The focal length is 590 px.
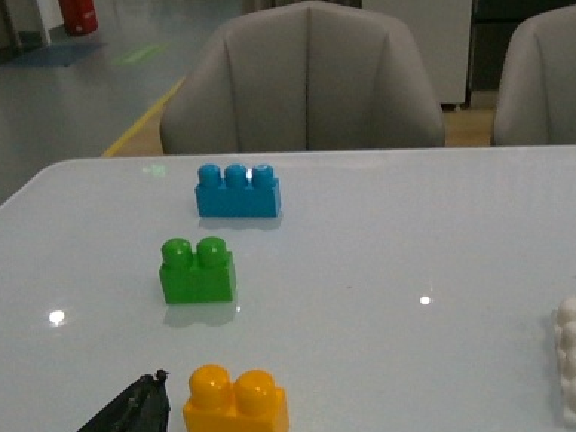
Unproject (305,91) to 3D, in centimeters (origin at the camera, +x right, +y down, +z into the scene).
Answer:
(3.2, -22.2, 107.3)

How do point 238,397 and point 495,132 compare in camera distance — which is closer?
point 238,397

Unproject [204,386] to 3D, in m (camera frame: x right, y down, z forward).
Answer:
(-0.054, 0.111, 0.387)

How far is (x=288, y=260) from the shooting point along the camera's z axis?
0.625 meters

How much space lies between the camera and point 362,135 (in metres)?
1.053

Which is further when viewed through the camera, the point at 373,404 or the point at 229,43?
the point at 229,43

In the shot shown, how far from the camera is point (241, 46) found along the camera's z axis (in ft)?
3.497

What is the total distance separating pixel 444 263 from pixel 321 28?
593mm

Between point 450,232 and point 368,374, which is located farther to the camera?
point 450,232

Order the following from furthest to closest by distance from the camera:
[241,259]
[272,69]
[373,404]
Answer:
[272,69]
[241,259]
[373,404]

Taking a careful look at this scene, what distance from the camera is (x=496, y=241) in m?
0.631

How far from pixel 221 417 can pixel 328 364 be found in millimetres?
120

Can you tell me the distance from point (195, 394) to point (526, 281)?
0.342 meters

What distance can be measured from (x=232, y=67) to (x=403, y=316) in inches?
26.70

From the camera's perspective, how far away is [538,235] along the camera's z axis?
0.638 m

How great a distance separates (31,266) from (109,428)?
0.626 m

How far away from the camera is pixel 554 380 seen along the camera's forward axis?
43.7cm

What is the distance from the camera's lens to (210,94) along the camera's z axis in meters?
1.053

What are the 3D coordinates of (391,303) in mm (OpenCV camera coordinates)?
(97, 82, 546)

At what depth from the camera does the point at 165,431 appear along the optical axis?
0.103 m

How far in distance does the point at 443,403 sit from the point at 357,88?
0.706m

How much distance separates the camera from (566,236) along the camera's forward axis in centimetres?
63.0

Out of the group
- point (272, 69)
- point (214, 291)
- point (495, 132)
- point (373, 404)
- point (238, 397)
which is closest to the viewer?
point (238, 397)
